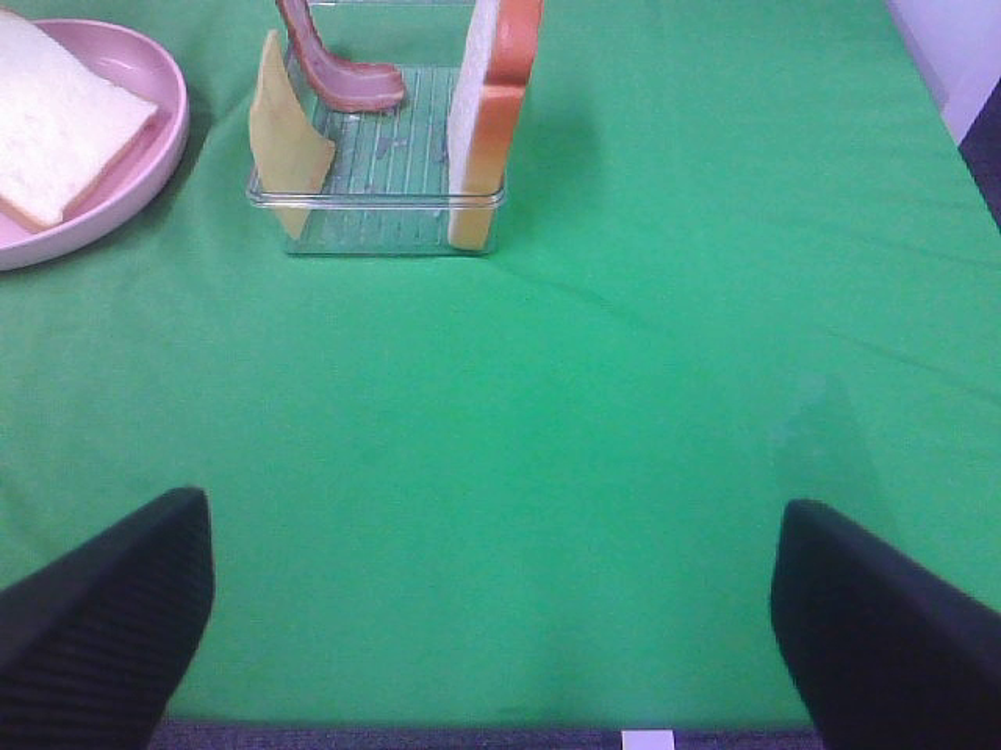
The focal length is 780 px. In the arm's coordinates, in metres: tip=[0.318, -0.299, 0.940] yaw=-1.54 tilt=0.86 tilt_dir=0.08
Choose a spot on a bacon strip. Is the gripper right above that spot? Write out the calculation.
Bacon strip: at (352, 86)
Spot straight below the gripper: (519, 685)
Gap right in the picture: about -0.102 m
Gap up in the picture: about 0.359 m
Picture right, in the arm's axes = (cos(yaw), sin(yaw)) = (cos(-1.54), sin(-1.54)) = (0.031, -1.000)
Picture up, in the arm's axes = (-sin(yaw), cos(yaw)) = (1.000, 0.031)
Move = gap right * picture right + gap up * picture up = -0.102 * (0.031, -1.000) + 0.359 * (1.000, 0.031) = (0.356, 0.113) m
New position = tip + move = (0.318, -0.299) + (0.356, 0.113) = (0.674, -0.186) m
Length of the move = sqrt(0.356^2 + 0.113^2) = 0.374 m
Lined up (within 0.02 m)? 0.374 >= 0.02, so no
